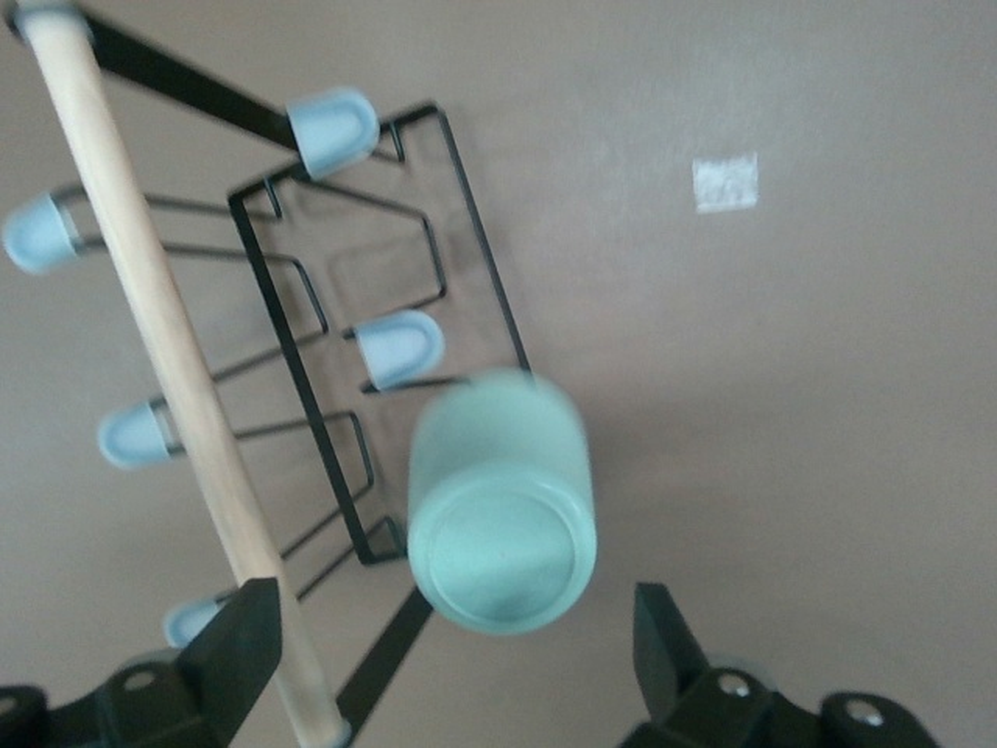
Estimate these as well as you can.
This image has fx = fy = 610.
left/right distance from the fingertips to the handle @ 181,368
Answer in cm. Probably 7.9 centimeters left.
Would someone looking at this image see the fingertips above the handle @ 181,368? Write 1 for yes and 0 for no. 0.
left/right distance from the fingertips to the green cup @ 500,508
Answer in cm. 1.1 centimeters right, roughly.
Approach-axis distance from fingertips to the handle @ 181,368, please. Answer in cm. Close to 1.2 centimeters.
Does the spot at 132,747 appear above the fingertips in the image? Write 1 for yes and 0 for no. 0.
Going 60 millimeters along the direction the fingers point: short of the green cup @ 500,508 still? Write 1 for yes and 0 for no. 0
